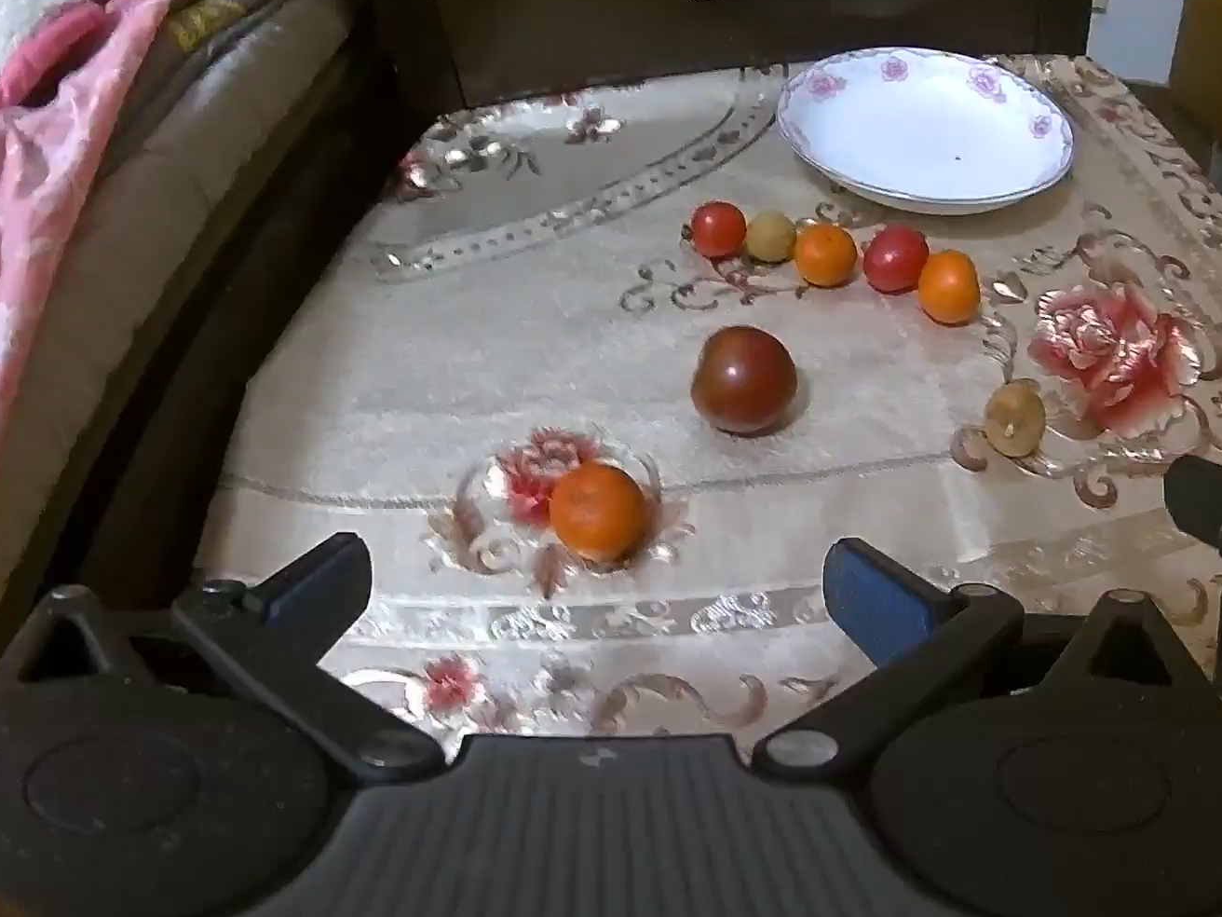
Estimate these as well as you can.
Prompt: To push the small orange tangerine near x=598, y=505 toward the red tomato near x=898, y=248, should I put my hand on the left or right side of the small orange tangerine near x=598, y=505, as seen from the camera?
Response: Left.

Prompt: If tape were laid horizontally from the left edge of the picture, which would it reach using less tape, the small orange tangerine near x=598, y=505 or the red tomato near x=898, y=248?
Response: The small orange tangerine.

